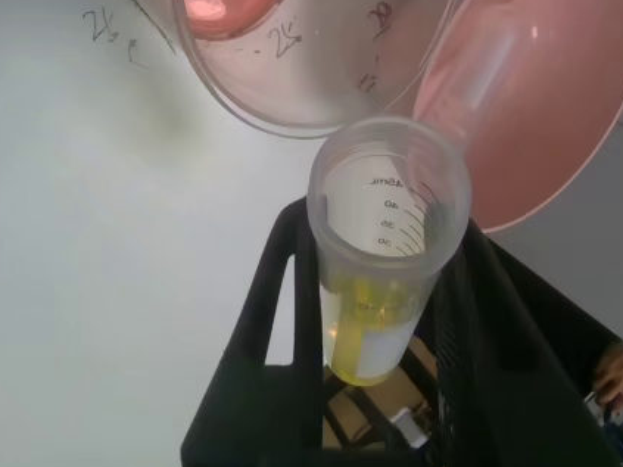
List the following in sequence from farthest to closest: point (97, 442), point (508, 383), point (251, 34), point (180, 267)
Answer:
point (97, 442) → point (180, 267) → point (251, 34) → point (508, 383)

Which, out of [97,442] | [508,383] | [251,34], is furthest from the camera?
[97,442]

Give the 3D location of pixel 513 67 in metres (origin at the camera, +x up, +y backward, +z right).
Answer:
(0.099, -0.280, 0.121)

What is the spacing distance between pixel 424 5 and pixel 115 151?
0.497 feet

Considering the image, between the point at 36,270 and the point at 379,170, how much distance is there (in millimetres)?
193

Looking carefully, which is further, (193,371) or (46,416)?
(193,371)

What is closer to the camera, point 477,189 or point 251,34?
point 251,34

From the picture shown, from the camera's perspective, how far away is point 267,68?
0.759ft

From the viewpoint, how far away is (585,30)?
0.829ft

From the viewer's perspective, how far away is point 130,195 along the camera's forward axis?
0.770 ft

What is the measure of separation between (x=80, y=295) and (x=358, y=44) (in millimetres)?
194

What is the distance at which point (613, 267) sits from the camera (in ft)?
1.839

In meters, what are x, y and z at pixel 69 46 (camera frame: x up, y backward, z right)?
(0.073, -0.191, -0.094)

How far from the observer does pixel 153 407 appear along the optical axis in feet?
1.065

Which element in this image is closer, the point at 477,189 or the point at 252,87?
the point at 252,87

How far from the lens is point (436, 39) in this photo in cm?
18.1

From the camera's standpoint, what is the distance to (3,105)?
19.1 centimetres

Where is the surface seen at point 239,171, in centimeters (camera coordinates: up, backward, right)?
(3.3, -25.6, -3.8)

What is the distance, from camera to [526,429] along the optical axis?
0.065 metres

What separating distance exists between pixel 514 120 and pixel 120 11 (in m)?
0.225

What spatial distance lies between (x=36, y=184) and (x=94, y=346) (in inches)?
4.13

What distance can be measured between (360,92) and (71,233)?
164mm

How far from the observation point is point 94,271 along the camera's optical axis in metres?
0.248
